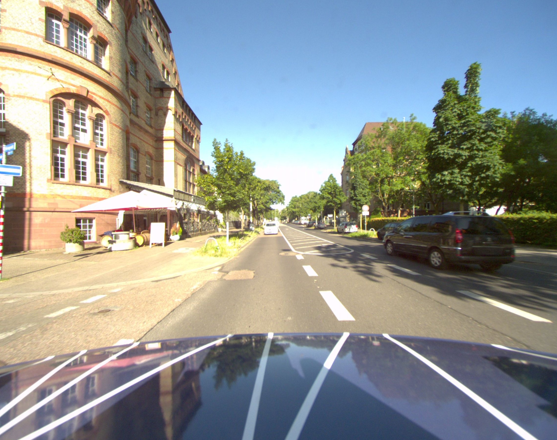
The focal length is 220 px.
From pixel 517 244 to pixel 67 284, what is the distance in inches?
477

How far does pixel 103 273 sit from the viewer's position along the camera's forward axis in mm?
7467

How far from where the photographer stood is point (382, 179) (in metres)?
33.1

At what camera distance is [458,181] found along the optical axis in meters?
10.4

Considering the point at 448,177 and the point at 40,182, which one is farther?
the point at 40,182

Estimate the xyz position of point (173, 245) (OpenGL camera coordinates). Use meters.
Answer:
(-6.54, -1.58, -13.54)

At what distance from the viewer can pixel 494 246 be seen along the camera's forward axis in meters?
5.66

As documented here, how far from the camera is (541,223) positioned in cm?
1159

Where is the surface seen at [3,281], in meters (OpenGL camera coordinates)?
(-8.48, -1.90, -6.57)

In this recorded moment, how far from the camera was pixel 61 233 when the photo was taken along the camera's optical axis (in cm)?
1231

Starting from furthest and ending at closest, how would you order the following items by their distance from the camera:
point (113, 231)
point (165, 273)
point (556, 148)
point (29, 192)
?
point (556, 148), point (113, 231), point (29, 192), point (165, 273)

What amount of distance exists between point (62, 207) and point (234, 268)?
463 inches

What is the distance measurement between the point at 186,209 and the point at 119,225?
15.3 ft

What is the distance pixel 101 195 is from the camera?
14.1 m

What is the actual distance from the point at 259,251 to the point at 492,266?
972 cm

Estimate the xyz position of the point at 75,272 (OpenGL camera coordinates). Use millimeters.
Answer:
(-7262, -1866, -7698)

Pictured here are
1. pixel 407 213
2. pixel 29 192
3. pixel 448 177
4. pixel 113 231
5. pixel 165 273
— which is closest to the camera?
pixel 165 273

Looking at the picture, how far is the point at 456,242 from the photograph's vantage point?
638 centimetres

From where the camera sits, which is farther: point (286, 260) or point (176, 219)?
point (176, 219)

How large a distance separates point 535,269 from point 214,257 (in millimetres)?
10256

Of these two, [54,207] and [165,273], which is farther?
[54,207]

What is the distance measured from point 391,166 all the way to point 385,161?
1702 millimetres

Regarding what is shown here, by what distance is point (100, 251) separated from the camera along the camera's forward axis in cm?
1193
